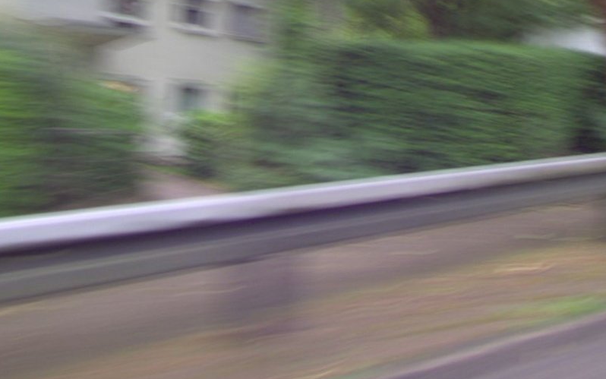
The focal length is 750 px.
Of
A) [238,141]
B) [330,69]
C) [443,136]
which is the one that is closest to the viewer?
[330,69]

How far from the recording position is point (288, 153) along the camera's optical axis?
803 centimetres

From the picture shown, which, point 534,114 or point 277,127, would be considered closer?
point 277,127

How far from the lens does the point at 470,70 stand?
9.13 metres

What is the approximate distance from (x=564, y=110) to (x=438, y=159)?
9.67ft

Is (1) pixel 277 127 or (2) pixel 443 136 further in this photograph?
(2) pixel 443 136

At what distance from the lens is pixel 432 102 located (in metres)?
8.75

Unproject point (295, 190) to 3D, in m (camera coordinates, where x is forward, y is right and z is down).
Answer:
(7.83, -0.08, 0.00)

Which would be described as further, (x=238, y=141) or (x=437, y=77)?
(x=238, y=141)

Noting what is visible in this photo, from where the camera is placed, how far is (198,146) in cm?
1531

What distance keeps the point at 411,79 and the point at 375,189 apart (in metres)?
1.47

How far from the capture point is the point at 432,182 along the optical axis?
8889mm

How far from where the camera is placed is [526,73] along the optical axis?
9.78 m

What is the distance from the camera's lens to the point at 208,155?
49.0 feet

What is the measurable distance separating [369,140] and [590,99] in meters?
5.53

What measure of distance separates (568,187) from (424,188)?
3101 mm

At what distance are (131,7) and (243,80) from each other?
40.3ft

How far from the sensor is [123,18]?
20.4m

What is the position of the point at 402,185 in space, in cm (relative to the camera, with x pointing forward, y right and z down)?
(878, 112, -5)

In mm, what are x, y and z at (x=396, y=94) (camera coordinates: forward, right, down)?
(8454, 1035, -1024)

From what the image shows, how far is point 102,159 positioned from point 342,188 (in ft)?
9.87

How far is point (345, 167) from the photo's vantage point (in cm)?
792

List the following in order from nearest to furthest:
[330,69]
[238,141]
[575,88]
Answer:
[330,69], [238,141], [575,88]
